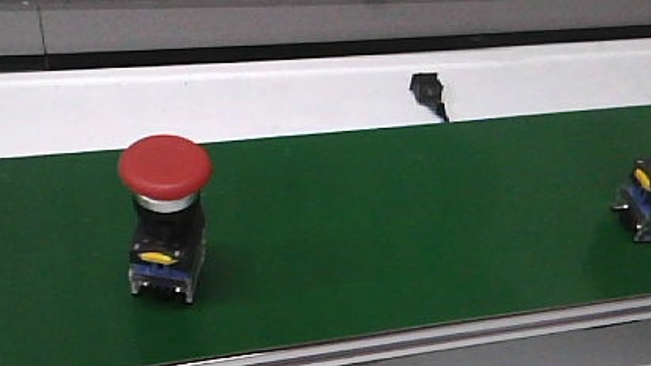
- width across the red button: 3.8 centimeters.
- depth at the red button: 32.7 centimeters.
